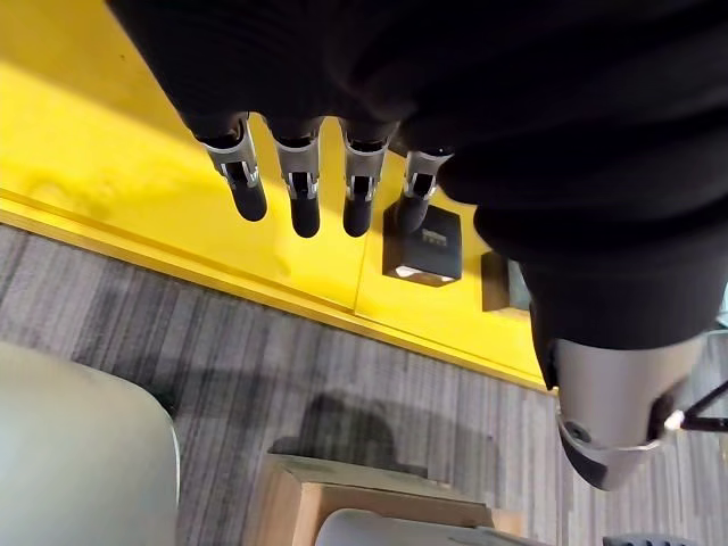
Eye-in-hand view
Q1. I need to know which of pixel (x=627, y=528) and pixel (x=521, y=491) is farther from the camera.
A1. pixel (x=627, y=528)

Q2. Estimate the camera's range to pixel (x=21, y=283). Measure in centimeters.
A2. approximately 45 cm

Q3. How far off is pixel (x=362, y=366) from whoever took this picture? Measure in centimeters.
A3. approximately 64 cm

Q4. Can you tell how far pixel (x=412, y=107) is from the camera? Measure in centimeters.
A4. approximately 6 cm

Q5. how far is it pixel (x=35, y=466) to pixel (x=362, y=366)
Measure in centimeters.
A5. approximately 52 cm

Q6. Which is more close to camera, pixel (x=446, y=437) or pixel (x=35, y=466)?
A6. pixel (x=35, y=466)

